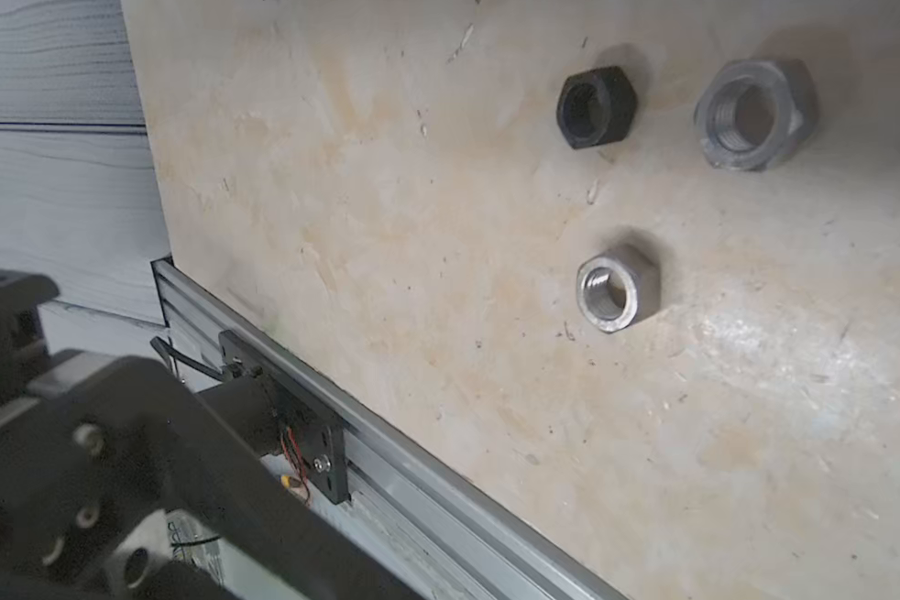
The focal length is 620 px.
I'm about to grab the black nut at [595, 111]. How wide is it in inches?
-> 1 inch
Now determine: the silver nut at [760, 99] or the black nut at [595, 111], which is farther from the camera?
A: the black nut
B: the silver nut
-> A
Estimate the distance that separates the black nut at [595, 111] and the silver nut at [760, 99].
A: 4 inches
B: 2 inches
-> B
